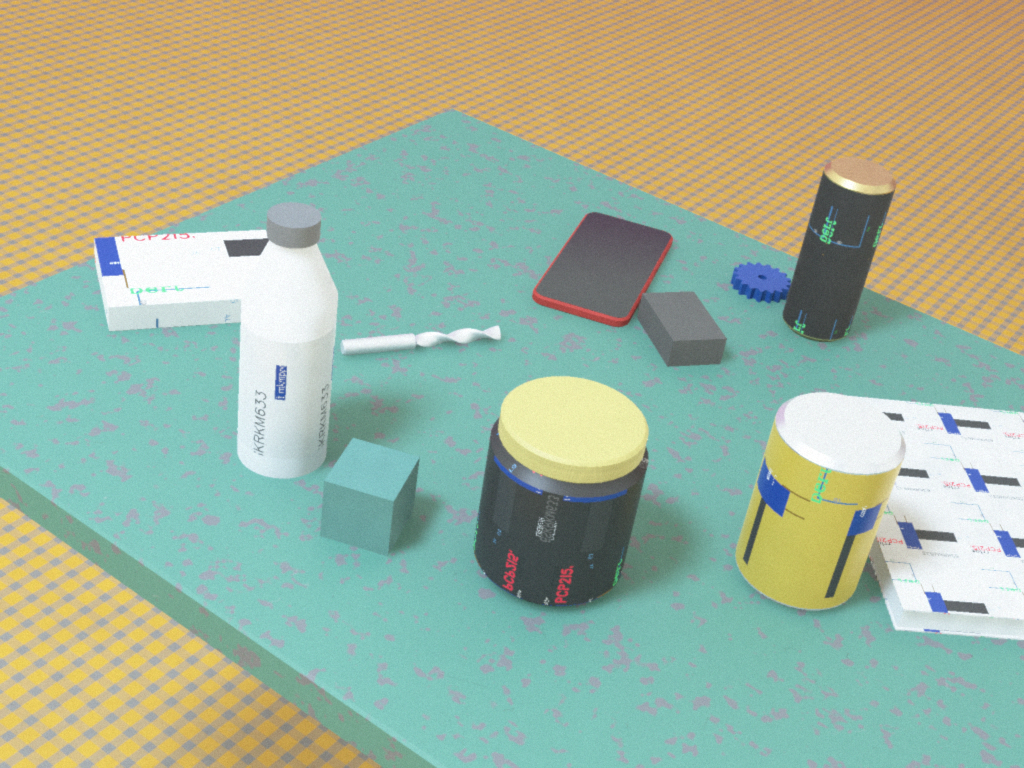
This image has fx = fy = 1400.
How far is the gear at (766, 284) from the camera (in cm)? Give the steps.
Actual size ≈ 4.6 cm
Opposite edges: (733, 273), (788, 291)
Size in pixels = √((788 − 733)² + (291 − 273)²) = 58 px
Distance from the camera = focal length × actual size ÷ size in pixels = 1400 × 4.6 ÷ 58 = 111.0 cm
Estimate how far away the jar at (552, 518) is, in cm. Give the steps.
Actual size ≈ 12.9 cm
Opposite edges: (532, 602), (586, 379)
Size in pixels = √((586 − 532)² + (602 − 379)²) = 229 px
Distance from the camera = focal length × actual size ÷ size in pixels = 1400 × 12.9 ÷ 229 = 78.9 cm
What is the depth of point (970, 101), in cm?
328.5
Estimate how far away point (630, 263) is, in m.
1.118
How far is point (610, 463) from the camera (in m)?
0.738
